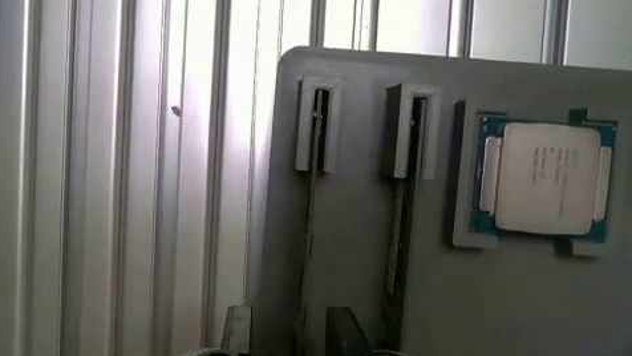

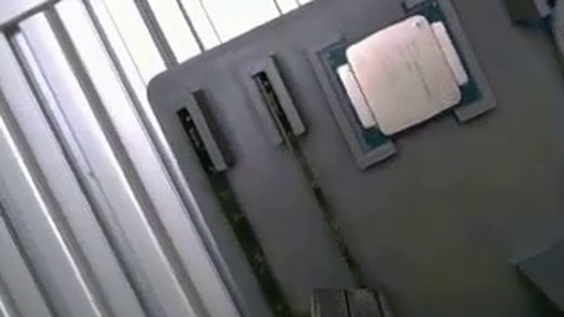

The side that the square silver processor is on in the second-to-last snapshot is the right.
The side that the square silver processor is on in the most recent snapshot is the right.
